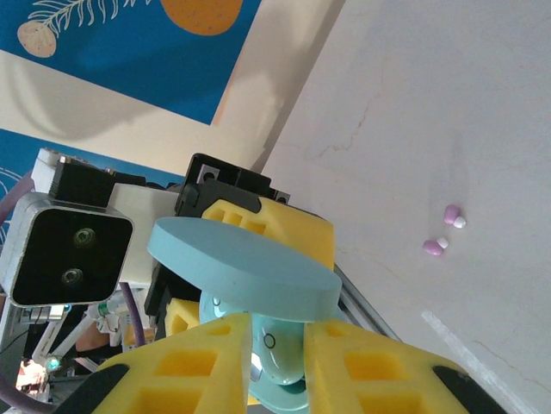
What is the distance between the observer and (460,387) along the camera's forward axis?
5.6 centimetres

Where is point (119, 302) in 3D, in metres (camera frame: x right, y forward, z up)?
(-0.456, 0.995, -0.286)

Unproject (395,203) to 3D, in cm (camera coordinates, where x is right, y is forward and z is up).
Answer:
(16.3, 44.7, 0.2)

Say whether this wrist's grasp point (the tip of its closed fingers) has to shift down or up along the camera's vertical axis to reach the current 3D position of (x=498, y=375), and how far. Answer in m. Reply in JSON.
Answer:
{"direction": "down", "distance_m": 0.126}

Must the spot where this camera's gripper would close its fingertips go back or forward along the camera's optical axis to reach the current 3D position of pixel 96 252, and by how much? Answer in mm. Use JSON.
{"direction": "forward", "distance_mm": 49}

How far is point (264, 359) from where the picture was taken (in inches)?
3.70

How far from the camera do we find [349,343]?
7.1cm

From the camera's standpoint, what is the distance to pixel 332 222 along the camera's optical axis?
535mm

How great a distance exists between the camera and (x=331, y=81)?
0.605m

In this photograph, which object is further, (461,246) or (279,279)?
(461,246)

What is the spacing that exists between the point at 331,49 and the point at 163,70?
0.312 m

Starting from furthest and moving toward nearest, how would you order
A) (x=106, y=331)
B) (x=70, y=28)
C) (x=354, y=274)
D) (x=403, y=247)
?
(x=106, y=331) → (x=70, y=28) → (x=354, y=274) → (x=403, y=247)

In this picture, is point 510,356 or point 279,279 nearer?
point 279,279

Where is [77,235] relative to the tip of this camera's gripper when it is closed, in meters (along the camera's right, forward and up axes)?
(-0.081, 0.042, 0.022)

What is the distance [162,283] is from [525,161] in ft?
1.177

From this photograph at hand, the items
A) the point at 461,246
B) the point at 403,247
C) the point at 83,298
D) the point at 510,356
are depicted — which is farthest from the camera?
the point at 403,247

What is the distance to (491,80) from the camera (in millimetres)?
376

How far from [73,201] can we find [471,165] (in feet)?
1.274

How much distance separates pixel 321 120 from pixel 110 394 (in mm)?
595

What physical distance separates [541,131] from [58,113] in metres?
0.684

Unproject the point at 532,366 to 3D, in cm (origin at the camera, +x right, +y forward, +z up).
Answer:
(23.1, 29.7, -14.2)

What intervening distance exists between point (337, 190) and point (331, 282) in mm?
467

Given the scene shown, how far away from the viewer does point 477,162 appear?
0.371m

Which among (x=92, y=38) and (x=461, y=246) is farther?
(x=92, y=38)

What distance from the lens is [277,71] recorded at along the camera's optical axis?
0.697 metres

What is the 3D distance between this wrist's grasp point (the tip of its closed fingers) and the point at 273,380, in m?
0.015

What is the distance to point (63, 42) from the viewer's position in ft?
1.735
